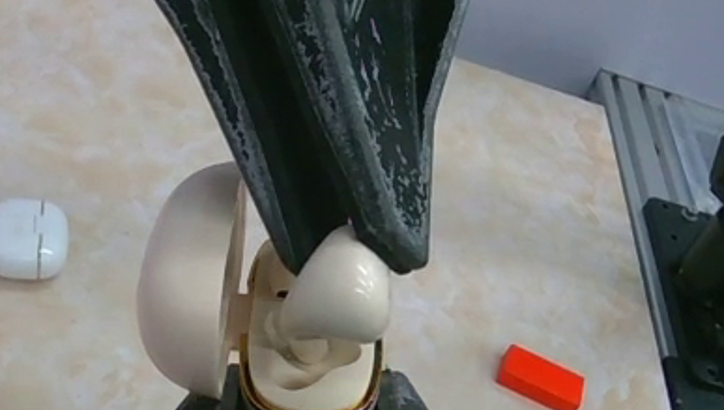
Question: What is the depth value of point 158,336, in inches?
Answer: roughly 4.6 inches

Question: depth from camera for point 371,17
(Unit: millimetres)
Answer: roughly 120 millimetres

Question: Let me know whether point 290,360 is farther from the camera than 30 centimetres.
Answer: no

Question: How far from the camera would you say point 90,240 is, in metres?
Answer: roughly 0.480 metres

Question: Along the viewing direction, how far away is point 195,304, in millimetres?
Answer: roughly 114 millimetres

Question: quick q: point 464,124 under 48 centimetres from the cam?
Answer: no

